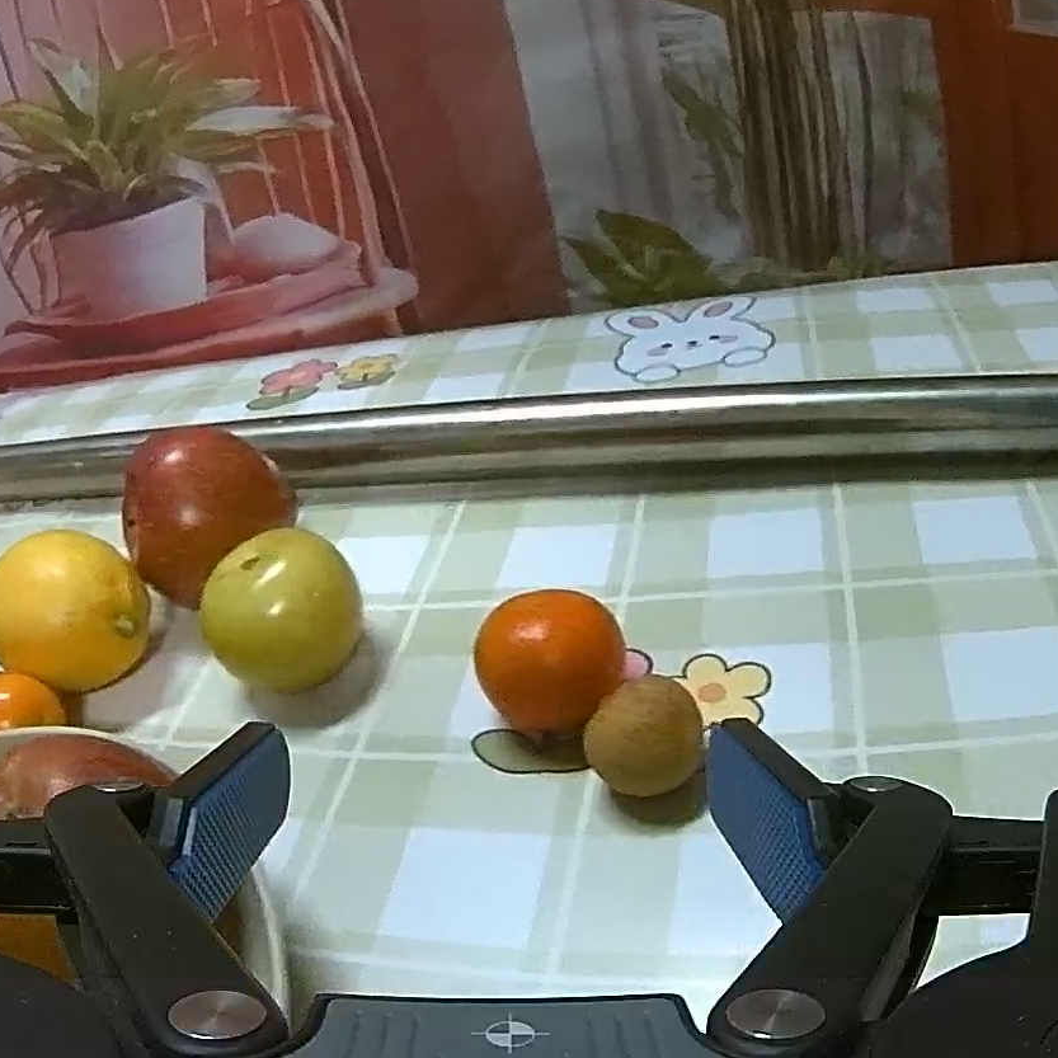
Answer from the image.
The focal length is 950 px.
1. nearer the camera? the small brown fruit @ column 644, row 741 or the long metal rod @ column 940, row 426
small brown fruit
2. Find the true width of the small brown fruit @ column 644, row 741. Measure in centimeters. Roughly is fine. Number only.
3
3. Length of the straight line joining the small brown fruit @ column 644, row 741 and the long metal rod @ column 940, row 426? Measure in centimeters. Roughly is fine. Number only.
15
